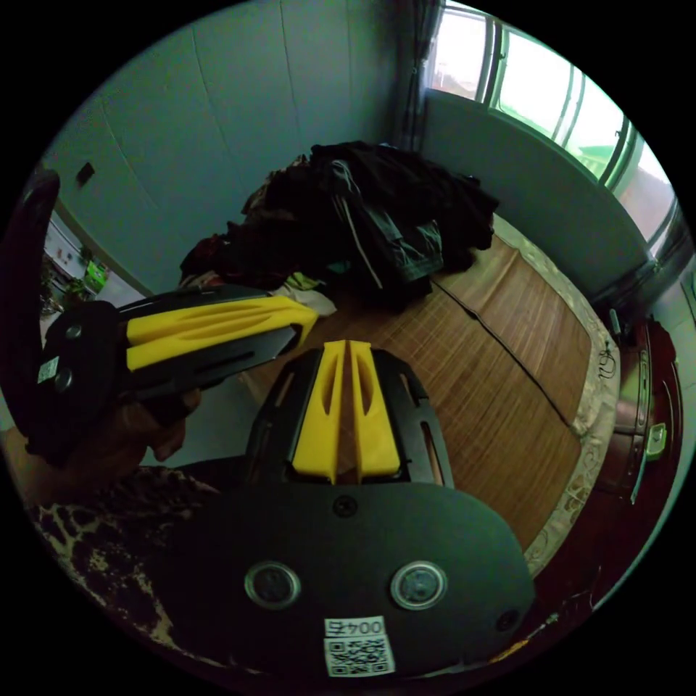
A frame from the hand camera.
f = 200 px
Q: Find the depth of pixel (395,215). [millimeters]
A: 753
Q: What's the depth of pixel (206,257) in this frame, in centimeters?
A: 72.0
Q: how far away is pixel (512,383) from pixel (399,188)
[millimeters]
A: 1050
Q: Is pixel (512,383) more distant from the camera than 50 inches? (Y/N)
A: N
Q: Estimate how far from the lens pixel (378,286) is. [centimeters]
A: 82.8
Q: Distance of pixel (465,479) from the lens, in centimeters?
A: 66.3
